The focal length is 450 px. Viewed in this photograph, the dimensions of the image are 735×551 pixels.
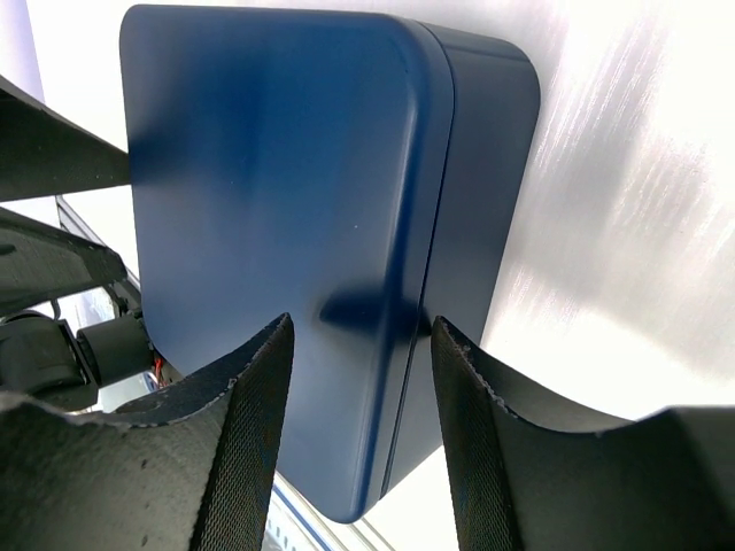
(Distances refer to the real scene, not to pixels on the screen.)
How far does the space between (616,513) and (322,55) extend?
0.122 meters

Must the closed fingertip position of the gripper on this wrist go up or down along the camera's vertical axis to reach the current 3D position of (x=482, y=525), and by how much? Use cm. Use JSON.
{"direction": "down", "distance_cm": 2.7}

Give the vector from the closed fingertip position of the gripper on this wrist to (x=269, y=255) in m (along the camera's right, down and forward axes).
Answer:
(-0.033, -0.025, 0.013)

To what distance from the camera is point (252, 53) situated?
0.472 ft

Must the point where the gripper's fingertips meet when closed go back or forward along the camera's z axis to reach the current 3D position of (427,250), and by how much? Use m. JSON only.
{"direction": "back", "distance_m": 0.020}

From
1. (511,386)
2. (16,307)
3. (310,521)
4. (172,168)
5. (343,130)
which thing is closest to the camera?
(511,386)

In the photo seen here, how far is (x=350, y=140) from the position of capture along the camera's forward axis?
12.4 cm

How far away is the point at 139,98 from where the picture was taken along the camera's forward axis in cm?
20.7

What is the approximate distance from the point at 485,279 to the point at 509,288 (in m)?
0.015

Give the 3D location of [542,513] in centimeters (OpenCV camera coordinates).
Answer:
(2.3, 3.2, 6.0)

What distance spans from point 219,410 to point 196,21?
149 millimetres

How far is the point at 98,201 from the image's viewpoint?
51.1cm

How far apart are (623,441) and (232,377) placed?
2.85 inches

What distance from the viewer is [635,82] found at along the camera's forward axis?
0.424ft

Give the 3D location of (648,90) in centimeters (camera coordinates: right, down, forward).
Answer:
(8.0, -5.3, 12.8)

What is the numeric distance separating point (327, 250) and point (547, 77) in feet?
0.300

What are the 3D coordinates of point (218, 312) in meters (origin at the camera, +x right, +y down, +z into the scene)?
(-0.067, 0.017, 0.201)

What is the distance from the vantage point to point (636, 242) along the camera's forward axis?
0.459ft

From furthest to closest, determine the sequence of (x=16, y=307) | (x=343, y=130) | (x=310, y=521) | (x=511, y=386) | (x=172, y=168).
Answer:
(x=310, y=521), (x=172, y=168), (x=16, y=307), (x=343, y=130), (x=511, y=386)

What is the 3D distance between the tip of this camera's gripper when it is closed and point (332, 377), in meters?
0.019

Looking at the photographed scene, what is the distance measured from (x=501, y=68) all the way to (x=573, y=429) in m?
0.107

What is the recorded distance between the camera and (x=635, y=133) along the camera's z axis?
133mm

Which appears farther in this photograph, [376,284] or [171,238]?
[171,238]

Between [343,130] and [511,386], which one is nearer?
[511,386]

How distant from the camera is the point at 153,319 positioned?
0.864 ft

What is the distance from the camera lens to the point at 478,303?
169 mm

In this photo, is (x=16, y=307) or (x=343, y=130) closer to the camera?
(x=343, y=130)
